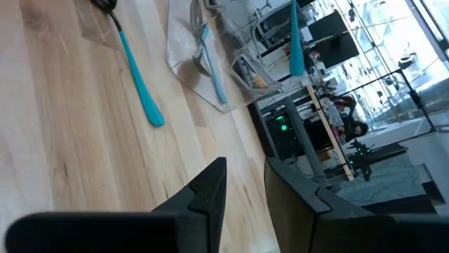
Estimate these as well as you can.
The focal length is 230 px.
**Question:** Held up as a printed transparency and seen from its printed side, which side of the blue handle located at (222,101) would the spoon located at (149,105) be on, left or right?
(A) left
(B) right
**Answer:** A

**Question:** A pointer held at the spoon located at (149,105) should indicate the blue handle located at (222,101). Which way in the image does it aim horizontally, right or left?
(A) right
(B) left
**Answer:** A

**Question:** If someone said the spoon located at (149,105) is farther from the camera than the blue handle located at (222,101), would they be wrong or right?
(A) wrong
(B) right
**Answer:** A

